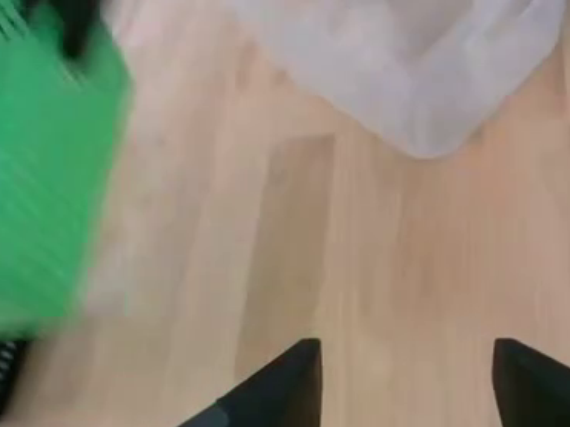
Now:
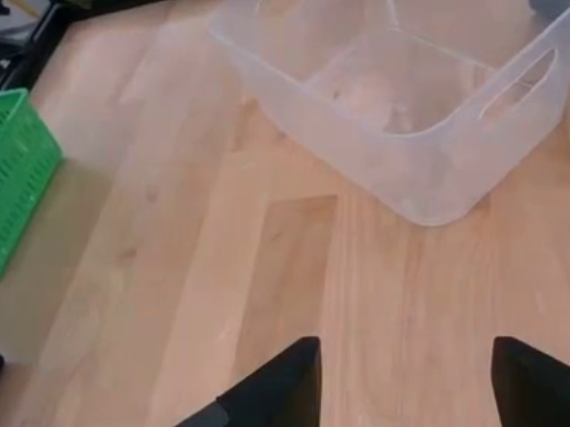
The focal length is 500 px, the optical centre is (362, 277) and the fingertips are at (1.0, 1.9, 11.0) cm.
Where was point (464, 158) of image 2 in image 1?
[458, 91]
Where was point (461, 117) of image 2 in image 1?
[456, 47]
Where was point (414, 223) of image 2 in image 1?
[411, 157]
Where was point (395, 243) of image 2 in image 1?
[393, 179]
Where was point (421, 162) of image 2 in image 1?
[416, 96]
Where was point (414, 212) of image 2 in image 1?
[410, 146]
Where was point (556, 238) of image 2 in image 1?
[547, 167]
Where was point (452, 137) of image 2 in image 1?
[441, 69]
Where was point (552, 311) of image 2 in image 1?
[540, 240]
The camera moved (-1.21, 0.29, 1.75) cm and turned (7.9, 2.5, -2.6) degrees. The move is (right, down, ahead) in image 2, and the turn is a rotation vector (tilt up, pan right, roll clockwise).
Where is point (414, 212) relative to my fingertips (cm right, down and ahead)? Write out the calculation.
Same point in image 1: (410, 146)
Lens distortion: small
With the camera's turn undone = (410, 146) rotated by (-7.9, -2.5, 2.6) degrees = (391, 220)
Shift in x = 391 - 414 = -23 px
Pixels from centre = 391 - 362 = 29 px
Depth = (focal length × move right - pixels from centre × move ahead) / shift = (500 × (-1.21) - 29 × 1.75) / (-23) = (-605 - 50.75) / (-23) = -655.75 / (-23) = 28.5 cm
Right of the camera = (x - centre x) × depth / focal length = (414 - 362) × 28.5 / 500 = 3.0 cm
Down from the camera = (y - centre y) × depth / focal length = (212 - 277) × 28.5 / 500 = -3.7 cm
Offset = (right, down, depth) - fingertips = (3.0, -3.7, 28.5) - (1.0, 1.9, 11.0) = (2.0, -5.6, 17.5) cm
Would the fingertips close on that exact spot? no
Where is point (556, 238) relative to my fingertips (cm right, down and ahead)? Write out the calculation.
Same point in image 1: (547, 167)
Lens distortion: small
With the camera's turn undone = (547, 167) rotated by (-7.9, -2.5, 2.6) degrees = (522, 246)
Shift in x = 522 - 556 = -34 px
Pixels from centre = 522 - 362 = 160 px
Depth = (focal length × move right - pixels from centre × move ahead) / shift = (500 × (-1.21) - 160 × 1.75) / (-34) = (-605 - 280) / (-34) = -885 / (-34) = 26.0 cm
Right of the camera = (x - centre x) × depth / focal length = (556 - 362) × 26.0 / 500 = 10.1 cm
Down from the camera = (y - centre y) × depth / focal length = (238 - 277) × 26.0 / 500 = -2.0 cm
Offset = (right, down, depth) - fingertips = (10.1, -2.0, 26.0) - (1.0, 1.9, 11.0) = (9.1, -3.9, 15.0) cm
Would the fingertips close on that exact spot? no
